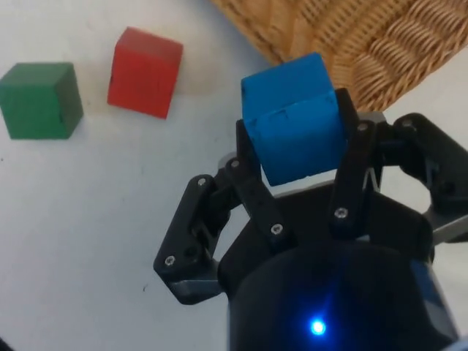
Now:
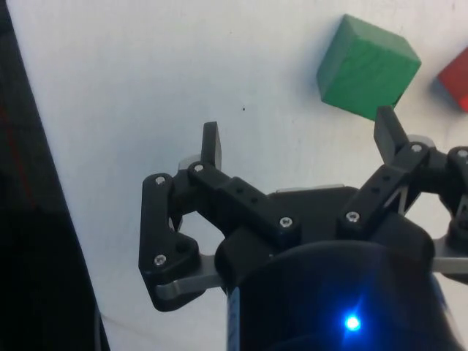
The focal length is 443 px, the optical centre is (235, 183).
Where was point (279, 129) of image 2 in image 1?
[39, 165]
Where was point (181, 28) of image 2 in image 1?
out of view
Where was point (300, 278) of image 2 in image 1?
on the gripper
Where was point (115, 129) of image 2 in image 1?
out of view
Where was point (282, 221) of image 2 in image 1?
moved
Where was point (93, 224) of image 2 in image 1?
out of view
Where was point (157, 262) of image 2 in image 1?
moved
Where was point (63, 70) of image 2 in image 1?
out of view
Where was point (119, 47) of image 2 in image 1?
out of view
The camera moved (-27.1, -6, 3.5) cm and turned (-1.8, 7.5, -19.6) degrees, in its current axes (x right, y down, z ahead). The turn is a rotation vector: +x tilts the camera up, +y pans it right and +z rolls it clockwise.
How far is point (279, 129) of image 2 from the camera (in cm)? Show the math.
Match in image 1: (39, 165)
Lens distortion: small
With the camera's turn undone = (39, 165) rotated by (1.8, -7.5, 19.6) degrees = (-13, 70)
Disparity in x = -13 − 279 = -292 px
Pixels from centre = -13 − 235 = -248 px
Depth = (focal length × move right − pixels from centre × move ahead) / disparity = (443 × (-27.1) − (-248) × 3.5) / (-292) = (-12005.3 − (-868)) / (-292) = -11137.3 / (-292) = 38.1 cm
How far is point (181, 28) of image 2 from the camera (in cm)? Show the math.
Match in image 1: out of view, so can't triangulate
Depth by eye ≈ 34.4 cm
